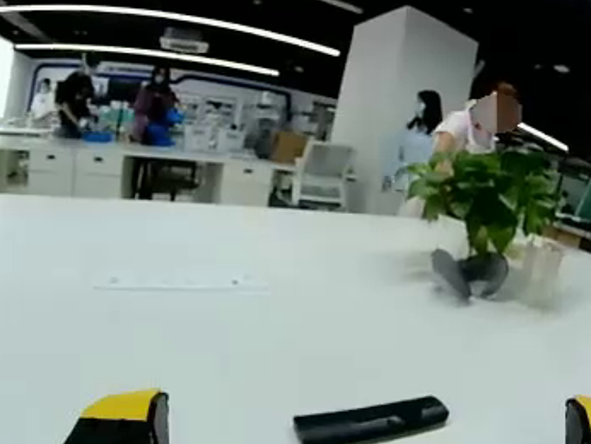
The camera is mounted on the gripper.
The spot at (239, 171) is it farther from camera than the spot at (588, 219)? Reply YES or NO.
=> YES
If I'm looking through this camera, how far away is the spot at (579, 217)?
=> 1.41 metres
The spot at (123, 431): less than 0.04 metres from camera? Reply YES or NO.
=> NO
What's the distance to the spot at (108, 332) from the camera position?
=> 0.38 metres
